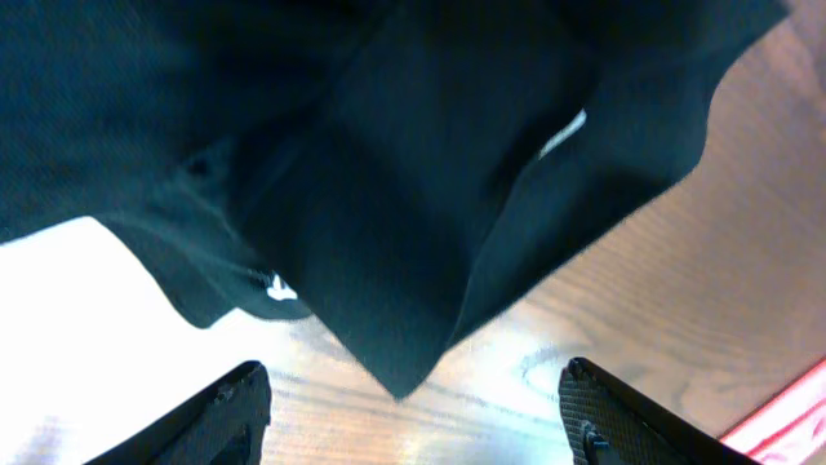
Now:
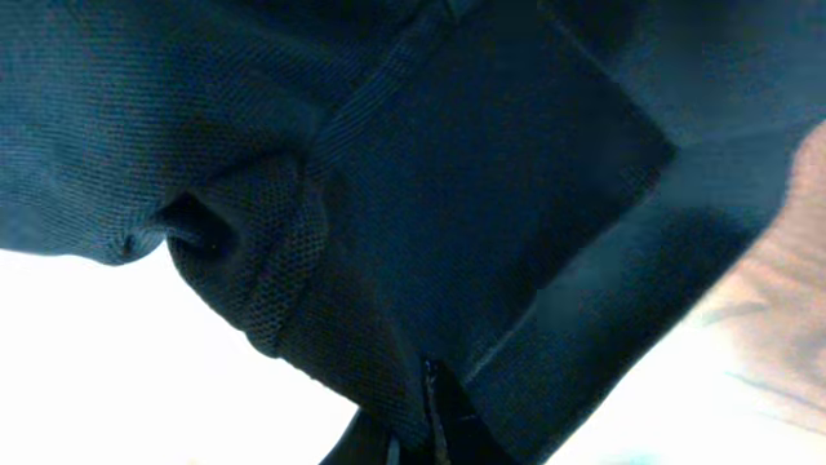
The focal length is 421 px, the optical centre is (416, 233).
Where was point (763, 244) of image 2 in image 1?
[588, 299]
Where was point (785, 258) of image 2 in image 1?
[604, 311]
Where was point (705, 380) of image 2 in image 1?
[540, 406]
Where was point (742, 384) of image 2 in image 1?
hidden
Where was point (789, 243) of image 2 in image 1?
[607, 299]
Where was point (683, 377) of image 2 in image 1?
[523, 404]
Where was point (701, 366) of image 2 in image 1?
[537, 394]
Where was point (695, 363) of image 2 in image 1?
[532, 392]
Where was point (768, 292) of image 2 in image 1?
[591, 337]
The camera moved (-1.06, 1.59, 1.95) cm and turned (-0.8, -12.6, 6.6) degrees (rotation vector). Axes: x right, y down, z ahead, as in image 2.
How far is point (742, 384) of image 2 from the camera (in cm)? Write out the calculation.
In image 1: hidden, so can't triangulate
Estimated depth ≈ 25.8 cm
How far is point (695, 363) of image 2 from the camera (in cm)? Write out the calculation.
In image 1: (532, 392)
Lens distortion: small
Without the rotation = (532, 392) rotated by (0.8, 12.6, -6.6) degrees = (658, 379)
Disparity in x = 658 - 695 = -37 px
Pixels from centre = 658 - 416 = 242 px
Depth = (focal length × move right - pixels from centre × move ahead) / disparity = (421 × (-1.06) - 242 × 1.95) / (-37) = (-446.26 - 471.9) / (-37) = -918.16 / (-37) = 24.8 cm
